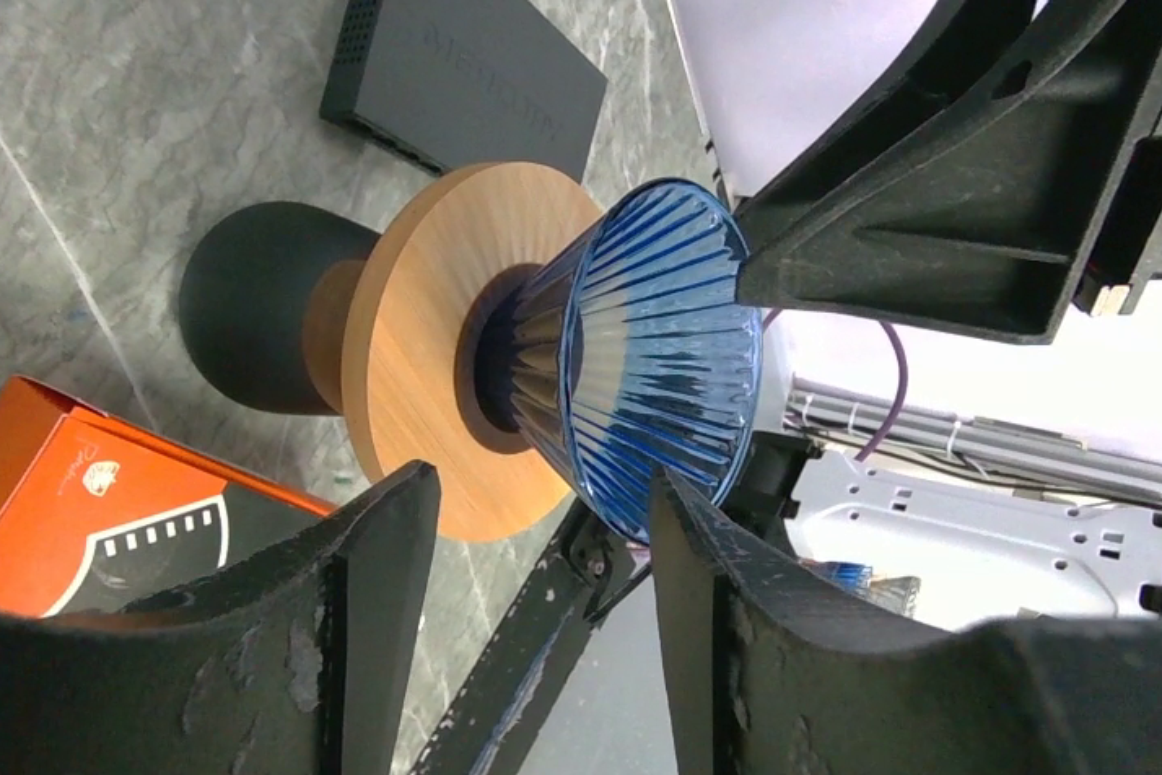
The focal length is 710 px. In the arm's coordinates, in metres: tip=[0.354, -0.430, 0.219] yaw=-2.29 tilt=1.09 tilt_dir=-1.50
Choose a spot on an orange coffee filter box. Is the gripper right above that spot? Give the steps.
Orange coffee filter box: at (80, 513)
Where the gripper would land: (369, 433)
Offset right in the image ≈ -0.040 m
Offset up in the image ≈ -0.031 m
Image right, in the arm's axes = (cos(yaw), sin(yaw)) = (cos(-2.29), sin(-2.29)) = (-0.659, -0.752)
Image up, in the arm's axes = (-sin(yaw), cos(yaw)) = (0.752, -0.659)
Move = offset right × image right + offset up × image up = -0.040 × (-0.659, -0.752) + (-0.031) × (0.752, -0.659) = (0.003, 0.051) m
New position = tip + move = (0.354, -0.430) + (0.003, 0.051) = (0.357, -0.379) m
Distance to move = √(0.003² + 0.051²) = 0.051 m
Lined up (within 0.02 m)? 0.051 ≥ 0.02, so no
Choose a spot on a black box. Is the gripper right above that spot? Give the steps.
Black box: at (463, 82)
Where the gripper would land: (369, 433)
Offset right in the image ≈ 0.144 m
Offset up in the image ≈ 0.124 m
Image right, in the arm's axes = (cos(yaw), sin(yaw)) = (cos(-2.29), sin(-2.29)) = (-0.659, -0.752)
Image up, in the arm's axes = (-sin(yaw), cos(yaw)) = (0.752, -0.659)
Move = offset right × image right + offset up × image up = 0.144 × (-0.659, -0.752) + 0.124 × (0.752, -0.659) = (-0.002, -0.190) m
New position = tip + move = (0.354, -0.430) + (-0.002, -0.190) = (0.352, -0.620) m
Distance to move = √((-0.002)² + (-0.190)²) = 0.190 m
Lined up (within 0.02 m)? 0.190 ≥ 0.02, so no
